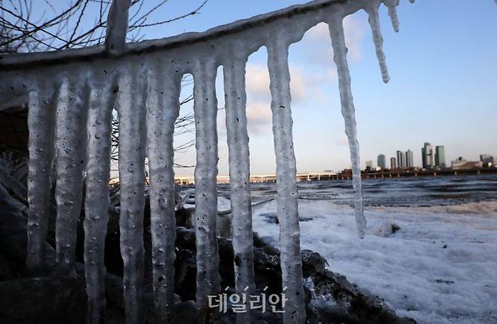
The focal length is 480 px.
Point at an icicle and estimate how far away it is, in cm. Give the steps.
Location: (205, 180)
Edge pixels: (205, 60), (205, 313)
Size in pixels = 313 − 60 = 253 px
Real size ≈ 38.4 cm
Depth = focal length × real size / size in pixels = 480 × 38.4 / 253 = 72.9 cm
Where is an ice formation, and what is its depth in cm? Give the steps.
Location: (97, 187)
Edge pixels: (94, 321), (101, 72)
Size in pixels = √((101 − 94)² + (321 − 72)²) = 249 px
Real size ≈ 38.6 cm
Depth = focal length × real size / size in pixels = 480 × 38.6 / 249 = 74.4 cm
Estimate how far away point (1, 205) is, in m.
0.949
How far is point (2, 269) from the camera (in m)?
0.851
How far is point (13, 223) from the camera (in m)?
0.936
